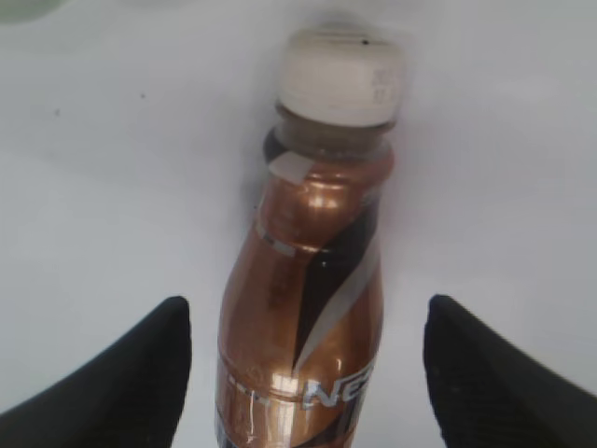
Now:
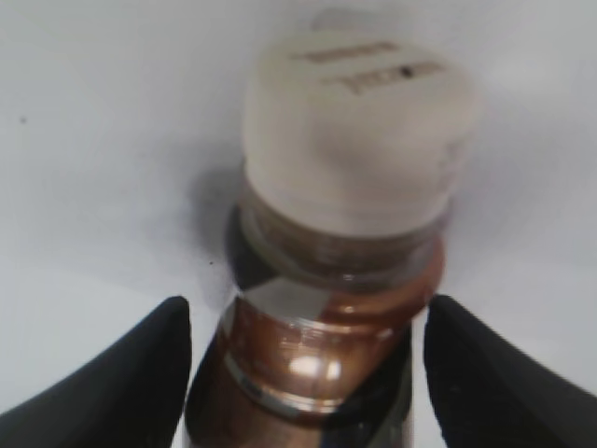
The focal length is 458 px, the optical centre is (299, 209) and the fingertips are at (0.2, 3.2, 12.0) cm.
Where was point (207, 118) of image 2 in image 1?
[259, 84]
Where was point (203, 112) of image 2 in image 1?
[257, 81]
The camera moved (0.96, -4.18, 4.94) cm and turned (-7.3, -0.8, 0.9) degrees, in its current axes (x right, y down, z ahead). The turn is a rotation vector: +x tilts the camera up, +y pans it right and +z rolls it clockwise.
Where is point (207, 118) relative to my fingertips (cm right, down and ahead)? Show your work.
In image 1: (259, 84)
Lens distortion: small
Without the rotation = (259, 84) rotated by (7.3, 0.8, -0.9) degrees = (261, 20)
Disparity in y = 20 - 118 = -98 px
Pixels from centre = 20 - 209 = -189 px
Depth = (focal length * move down - pixels from centre * move ahead) / disparity = (458 * (-4.18) - (-189) * 4.94) / (-98) = (-1914.44 - (-933.66)) / (-98) = -980.78 / (-98) = 10.0 cm
Right of the camera = (x - centre x) * depth / focal length = (207 - 299) * 10.0 / 458 = -2.0 cm
Down from the camera = (y - centre y) * depth / focal length = (118 - 209) * 10.0 / 458 = -2.0 cm
From the fingertips = (right, down, depth) - fingertips = (-2.0, -2.0, 10.0) - (0.2, 3.2, 12.0) = (-2.2, -5.2, -2.0) cm
Between the fingers? no
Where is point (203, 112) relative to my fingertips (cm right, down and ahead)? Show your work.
In image 1: (257, 81)
Lens distortion: small
Without the rotation = (257, 81) rotated by (7.3, 0.8, -0.9) degrees = (259, 16)
Disparity in y = 16 - 112 = -96 px
Pixels from centre = 16 - 209 = -193 px
Depth = (focal length * move down - pixels from centre * move ahead) / disparity = (458 * (-4.18) - (-193) * 4.94) / (-96) = (-1914.44 - (-953.42)) / (-96) = -961.02 / (-96) = 10.0 cm
Right of the camera = (x - centre x) * depth / focal length = (203 - 299) * 10.0 / 458 = -2.1 cm
Down from the camera = (y - centre y) * depth / focal length = (112 - 209) * 10.0 / 458 = -2.1 cm
From the fingertips = (right, down, depth) - fingertips = (-2.1, -2.1, 10.0) - (0.2, 3.2, 12.0) = (-2.3, -5.3, -2.0) cm
Between the fingers? no
